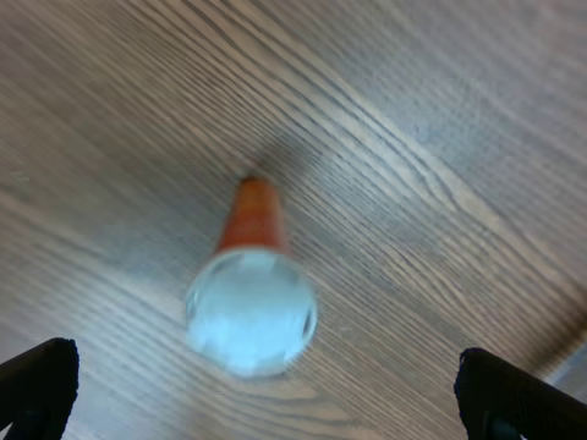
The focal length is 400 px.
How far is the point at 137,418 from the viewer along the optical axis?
0.260 meters

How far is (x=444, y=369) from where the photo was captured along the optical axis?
266mm

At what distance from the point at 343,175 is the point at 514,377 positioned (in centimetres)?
16.0

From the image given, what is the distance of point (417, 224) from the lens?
0.239 m

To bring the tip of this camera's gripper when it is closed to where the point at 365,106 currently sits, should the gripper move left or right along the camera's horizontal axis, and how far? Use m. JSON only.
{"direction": "right", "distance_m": 0.046}

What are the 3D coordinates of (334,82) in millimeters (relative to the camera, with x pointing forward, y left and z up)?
(216, -22, 74)

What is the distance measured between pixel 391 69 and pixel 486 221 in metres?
0.105

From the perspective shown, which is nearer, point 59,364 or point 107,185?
point 59,364

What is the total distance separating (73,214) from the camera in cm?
22.3

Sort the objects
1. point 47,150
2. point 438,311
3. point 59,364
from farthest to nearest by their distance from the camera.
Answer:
point 438,311
point 47,150
point 59,364

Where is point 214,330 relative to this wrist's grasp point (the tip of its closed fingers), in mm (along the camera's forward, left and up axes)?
(3, 12, 6)

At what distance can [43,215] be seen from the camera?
22.2cm

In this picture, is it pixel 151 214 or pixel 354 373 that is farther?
pixel 354 373

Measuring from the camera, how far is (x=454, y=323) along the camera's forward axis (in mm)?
258

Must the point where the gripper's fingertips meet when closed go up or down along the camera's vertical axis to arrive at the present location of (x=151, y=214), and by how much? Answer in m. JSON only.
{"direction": "up", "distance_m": 0.037}

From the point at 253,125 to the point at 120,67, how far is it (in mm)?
77

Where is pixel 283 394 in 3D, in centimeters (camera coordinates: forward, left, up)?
(26.2, 0.7, -11.5)

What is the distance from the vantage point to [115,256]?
0.756ft

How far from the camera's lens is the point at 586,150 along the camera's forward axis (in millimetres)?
236

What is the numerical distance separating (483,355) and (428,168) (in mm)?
158

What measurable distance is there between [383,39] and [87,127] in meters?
0.167

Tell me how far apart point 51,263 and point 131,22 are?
14.6cm

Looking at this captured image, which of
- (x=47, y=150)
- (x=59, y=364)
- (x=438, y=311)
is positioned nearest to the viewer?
(x=59, y=364)

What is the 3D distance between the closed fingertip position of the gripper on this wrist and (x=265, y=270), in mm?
22

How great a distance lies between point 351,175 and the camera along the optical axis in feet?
0.752

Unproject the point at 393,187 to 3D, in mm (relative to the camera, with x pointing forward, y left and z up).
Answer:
(233, -57, 19)
